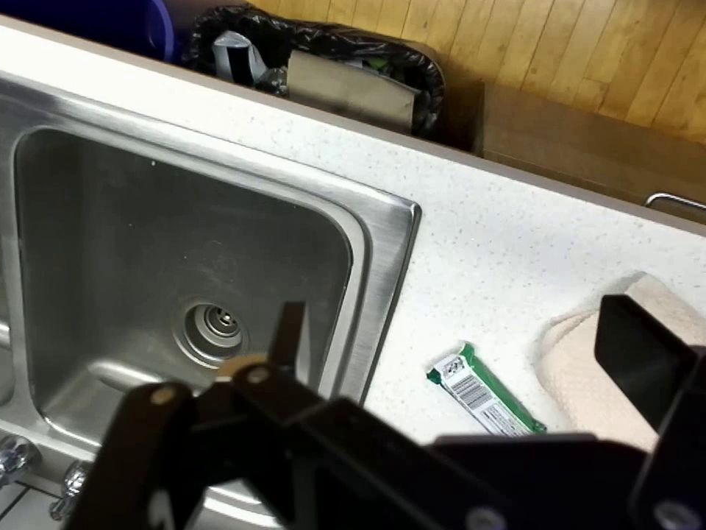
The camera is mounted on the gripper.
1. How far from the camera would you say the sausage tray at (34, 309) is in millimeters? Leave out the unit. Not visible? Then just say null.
null
2. How far does the double sink at (383, 221) lie from the point of view of this shot in millimeters? Leave out the unit. Not visible? Then just say null.
459
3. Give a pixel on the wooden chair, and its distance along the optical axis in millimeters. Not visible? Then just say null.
null
4. Is distance camera to the spot at pixel (573, 90) smaller than 800 mm? Write 1 for yes and 0 for no.
0
